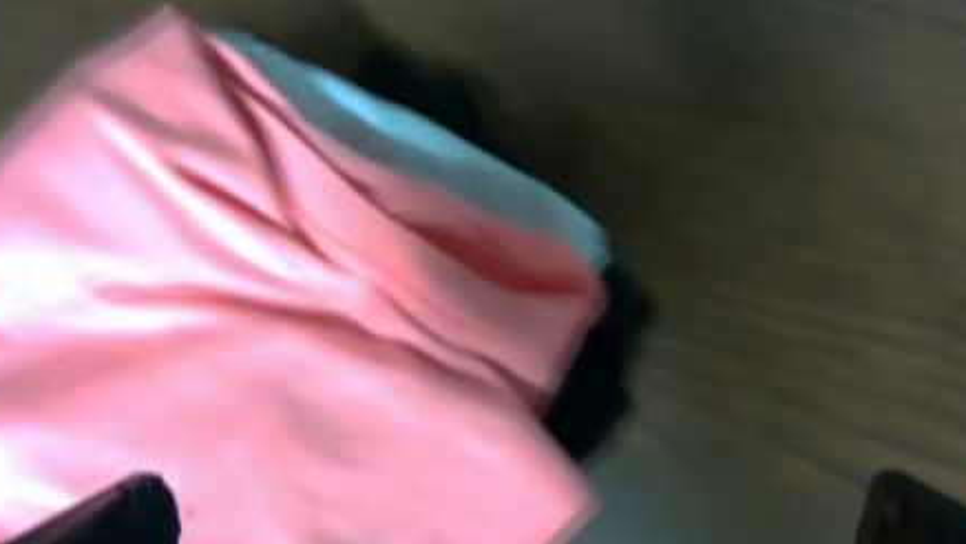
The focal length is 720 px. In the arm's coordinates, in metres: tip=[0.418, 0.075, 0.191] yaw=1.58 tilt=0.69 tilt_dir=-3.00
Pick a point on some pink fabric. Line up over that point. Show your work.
Pink fabric: pixel (193, 301)
Spot straight below the gripper: (542, 465)
Gap right in the image ≈ -0.100 m
Gap up in the image ≈ 0.043 m
Image right, in the arm's axes = (cos(yaw), sin(yaw)) = (cos(1.58), sin(1.58)) = (-0.009, 1.000)
Image up, in the arm's axes = (-sin(yaw), cos(yaw)) = (-1.000, -0.009)
Move = gap right * image right + gap up * image up = -0.100 * (-0.009, 1.000) + 0.043 * (-1.000, -0.009) = (-0.042, -0.100) m
Goal = tip + move = (0.418, 0.075) + (-0.042, -0.100) = (0.376, -0.025) m
Distance to move = sqrt((-0.042)^2 + (-0.100)^2) = 0.108 m
Lined up before moving (within 0.02 m)? 0.108 >= 0.02, so no
